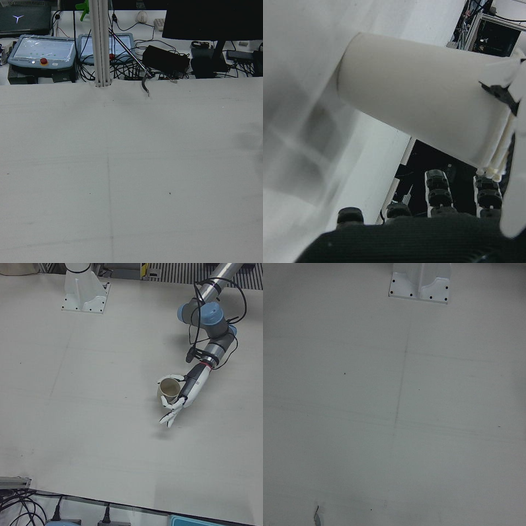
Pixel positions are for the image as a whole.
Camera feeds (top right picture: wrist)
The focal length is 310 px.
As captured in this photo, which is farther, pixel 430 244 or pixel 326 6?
pixel 326 6

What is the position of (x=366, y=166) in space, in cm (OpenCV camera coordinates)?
(-3.1, 3.9, 34.6)

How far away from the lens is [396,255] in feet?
0.266

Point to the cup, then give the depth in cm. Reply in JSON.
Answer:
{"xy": [422, 93], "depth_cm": 17.6}

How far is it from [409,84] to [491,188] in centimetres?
8.0

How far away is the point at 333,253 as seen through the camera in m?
0.085

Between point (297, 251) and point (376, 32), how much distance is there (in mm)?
177

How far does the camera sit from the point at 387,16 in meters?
0.250

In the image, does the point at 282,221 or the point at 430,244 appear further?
the point at 282,221

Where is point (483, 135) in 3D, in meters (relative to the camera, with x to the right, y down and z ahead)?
(0.048, 0.002, 0.164)

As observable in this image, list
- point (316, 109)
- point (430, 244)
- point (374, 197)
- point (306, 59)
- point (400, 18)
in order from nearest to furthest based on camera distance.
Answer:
point (430, 244) < point (306, 59) < point (316, 109) < point (400, 18) < point (374, 197)

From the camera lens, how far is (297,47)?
0.149 m

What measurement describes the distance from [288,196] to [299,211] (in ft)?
0.092

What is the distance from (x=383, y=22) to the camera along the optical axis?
0.806 ft

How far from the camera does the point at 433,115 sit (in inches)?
6.90

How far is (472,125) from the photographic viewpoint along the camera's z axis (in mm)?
165

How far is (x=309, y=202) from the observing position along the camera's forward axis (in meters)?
0.227
